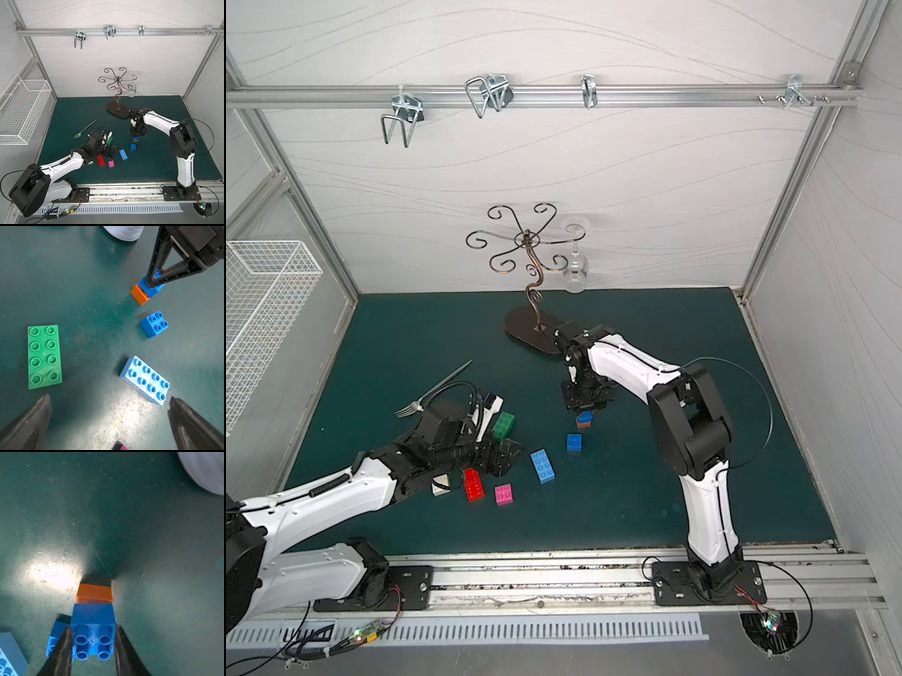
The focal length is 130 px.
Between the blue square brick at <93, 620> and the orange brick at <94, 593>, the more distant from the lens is the orange brick.
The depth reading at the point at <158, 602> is 0.141 meters.
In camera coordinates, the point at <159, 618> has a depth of 0.150 meters.
